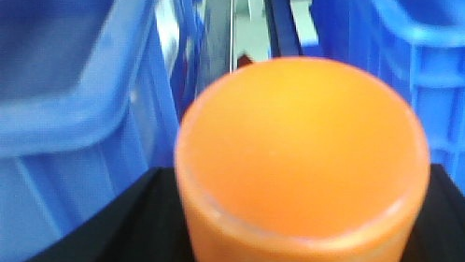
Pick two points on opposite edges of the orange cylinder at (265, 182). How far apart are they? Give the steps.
True size ≈ 4.3 cm
Edges: (177, 182), (428, 182)
Size in the image = 428 - 177 = 251 px
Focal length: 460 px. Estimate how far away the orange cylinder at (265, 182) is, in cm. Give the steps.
Distance = focal length · true size / size in the image = 460 · 4.3 / 251 = 7.9 cm
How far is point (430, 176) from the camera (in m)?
0.101
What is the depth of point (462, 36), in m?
0.242
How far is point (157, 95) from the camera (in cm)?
33.6
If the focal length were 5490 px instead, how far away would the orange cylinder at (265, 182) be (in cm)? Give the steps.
Distance = focal length · true size / size in the image = 5490 · 4.3 / 251 = 94.1 cm
